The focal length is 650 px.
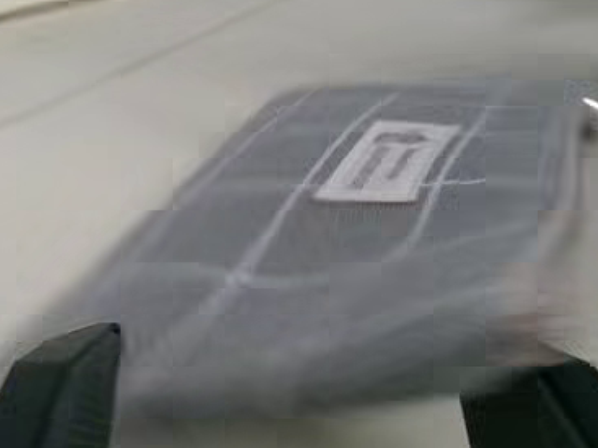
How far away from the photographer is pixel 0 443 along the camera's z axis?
0.201ft

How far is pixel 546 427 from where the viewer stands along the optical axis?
0.244 ft

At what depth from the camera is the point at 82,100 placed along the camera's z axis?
0.994ft

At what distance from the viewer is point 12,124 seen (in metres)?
0.285
